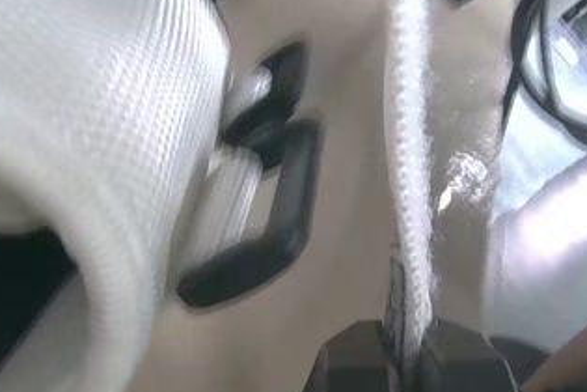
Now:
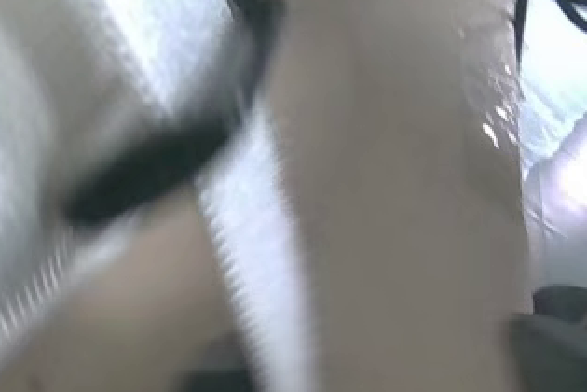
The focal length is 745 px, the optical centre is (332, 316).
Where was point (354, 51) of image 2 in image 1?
[356, 122]
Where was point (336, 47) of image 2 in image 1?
[341, 117]
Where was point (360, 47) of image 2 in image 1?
[362, 119]
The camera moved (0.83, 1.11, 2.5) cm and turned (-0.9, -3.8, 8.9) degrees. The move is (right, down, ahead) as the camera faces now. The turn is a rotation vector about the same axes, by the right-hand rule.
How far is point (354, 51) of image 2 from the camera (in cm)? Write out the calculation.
In image 1: (356, 122)
Lens distortion: small
Without the rotation = (356, 122) rotated by (0.9, 3.8, -8.9) degrees = (374, 104)
Parallax in y = 104 - 51 = 53 px
Pixels from centre = 104 - 316 = -212 px
Depth = (focal length · move down - pixels from centre · move ahead) / parallax = (745 · 1.11 - (-212) · 2.5) / 53 = (826.95 - (-530)) / 53 = 1356.95 / 53 = 25.6 cm
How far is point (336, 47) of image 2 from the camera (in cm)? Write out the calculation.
In image 1: (341, 117)
Lens distortion: small
Without the rotation = (341, 117) rotated by (0.9, 3.8, -8.9) degrees = (358, 101)
Parallax in y = 101 - 47 = 54 px
Pixels from centre = 101 - 316 = -215 px
Depth = (focal length · move down - pixels from centre · move ahead) / parallax = (745 · 1.11 - (-215) · 2.5) / 54 = (826.95 - (-537.5)) / 54 = 1364.45 / 54 = 25.3 cm
